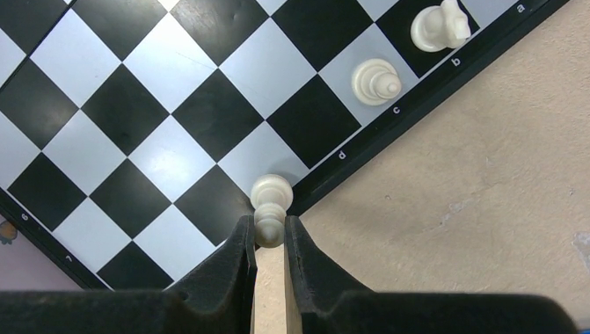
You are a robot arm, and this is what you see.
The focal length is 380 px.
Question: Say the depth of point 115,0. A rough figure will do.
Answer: 17 centimeters

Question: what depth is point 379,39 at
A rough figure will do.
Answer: 17 centimeters

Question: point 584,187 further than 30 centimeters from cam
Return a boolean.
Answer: False

